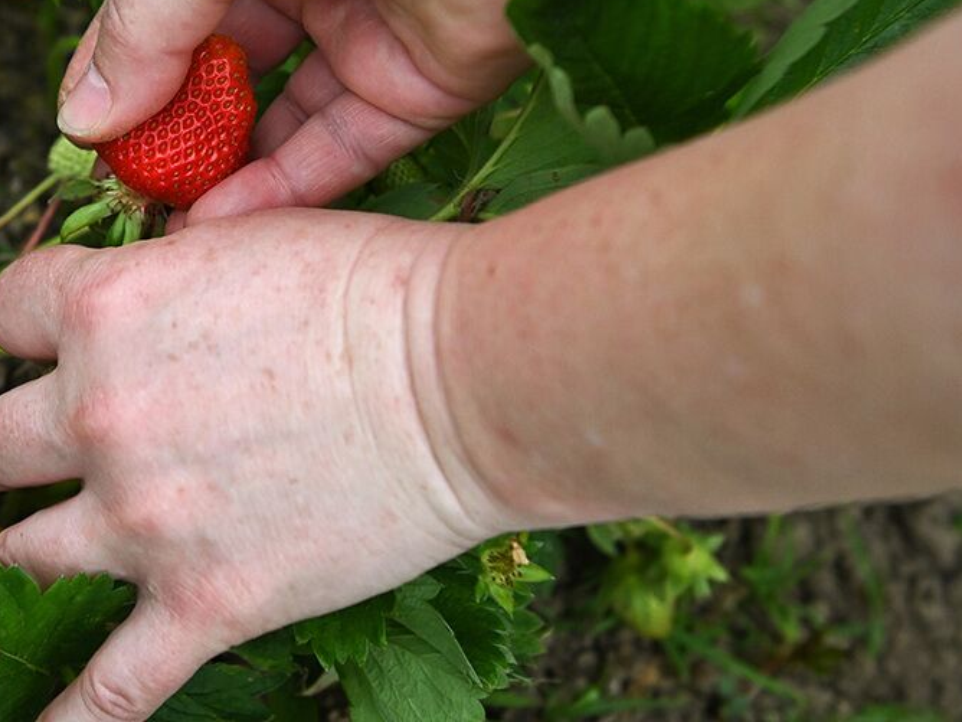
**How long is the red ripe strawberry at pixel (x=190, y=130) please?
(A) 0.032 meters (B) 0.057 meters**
A

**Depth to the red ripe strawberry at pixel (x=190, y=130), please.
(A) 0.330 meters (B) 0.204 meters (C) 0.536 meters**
A

